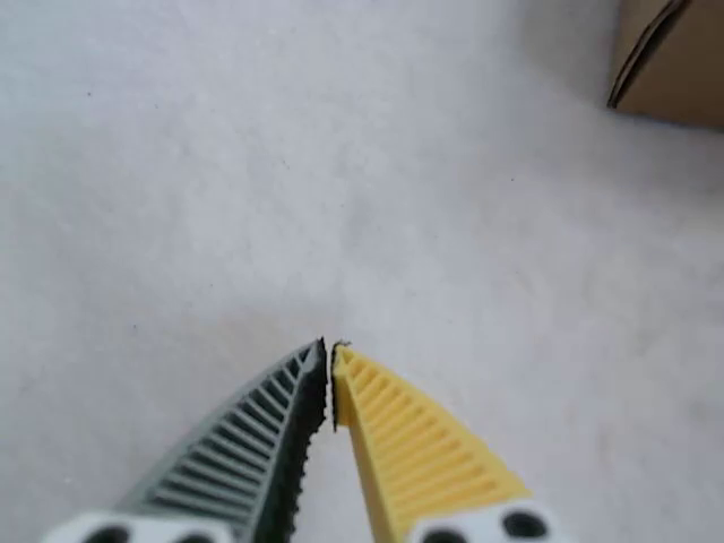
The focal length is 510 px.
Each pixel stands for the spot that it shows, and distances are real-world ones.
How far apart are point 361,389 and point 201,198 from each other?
0.096 m

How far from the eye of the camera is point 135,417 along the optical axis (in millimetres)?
154

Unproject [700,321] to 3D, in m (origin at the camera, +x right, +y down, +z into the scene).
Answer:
(0.099, 0.014, 0.150)

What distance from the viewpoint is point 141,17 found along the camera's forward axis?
199 mm

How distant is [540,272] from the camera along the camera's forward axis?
0.158 meters

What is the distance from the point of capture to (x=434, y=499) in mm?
83

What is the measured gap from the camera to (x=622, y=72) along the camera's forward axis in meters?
0.160

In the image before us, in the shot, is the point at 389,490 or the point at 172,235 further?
the point at 172,235

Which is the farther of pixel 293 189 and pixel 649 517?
pixel 293 189

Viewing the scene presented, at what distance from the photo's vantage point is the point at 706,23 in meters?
0.133

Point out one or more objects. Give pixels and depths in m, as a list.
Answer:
- box [666,57]: 0.146 m

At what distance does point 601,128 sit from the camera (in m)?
0.170

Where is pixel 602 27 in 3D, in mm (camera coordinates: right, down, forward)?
(85, -87, 181)

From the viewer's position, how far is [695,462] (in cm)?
13.9

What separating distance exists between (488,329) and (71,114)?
0.166 metres

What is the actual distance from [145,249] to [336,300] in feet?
0.219

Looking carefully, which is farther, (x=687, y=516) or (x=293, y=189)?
(x=293, y=189)
